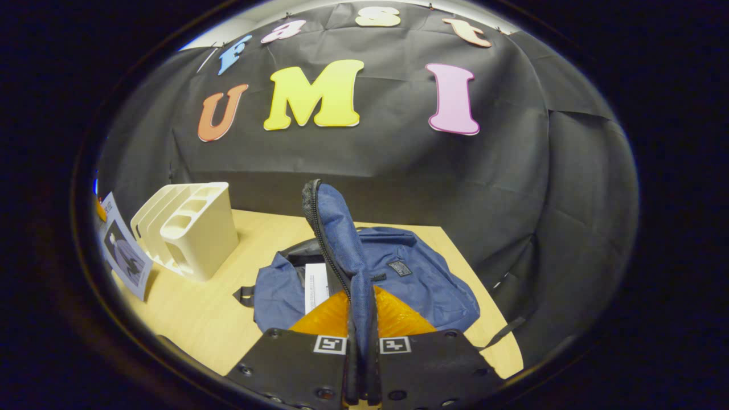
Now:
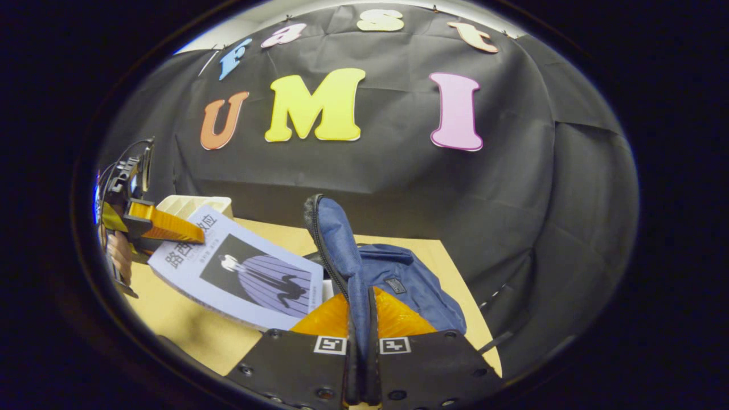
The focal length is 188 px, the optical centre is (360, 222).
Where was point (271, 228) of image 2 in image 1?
[268, 217]
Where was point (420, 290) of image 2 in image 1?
[426, 270]
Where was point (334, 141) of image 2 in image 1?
[333, 127]
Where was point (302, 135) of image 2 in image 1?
[301, 123]
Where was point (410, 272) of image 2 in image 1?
[414, 253]
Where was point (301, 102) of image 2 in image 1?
[301, 92]
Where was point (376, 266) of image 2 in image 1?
[378, 249]
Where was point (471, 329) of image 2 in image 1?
[484, 312]
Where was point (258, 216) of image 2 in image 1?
[255, 206]
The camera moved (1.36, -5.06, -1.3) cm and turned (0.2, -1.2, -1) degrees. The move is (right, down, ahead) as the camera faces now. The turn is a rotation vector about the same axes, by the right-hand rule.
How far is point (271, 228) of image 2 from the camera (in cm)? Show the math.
Same point in image 1: (268, 217)
Lens distortion: too large to triangulate
Depth by eye ≈ 67.7 cm
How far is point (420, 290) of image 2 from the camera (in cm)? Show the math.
Same point in image 1: (426, 270)
Lens distortion: too large to triangulate
Depth by eye ≈ 35.7 cm
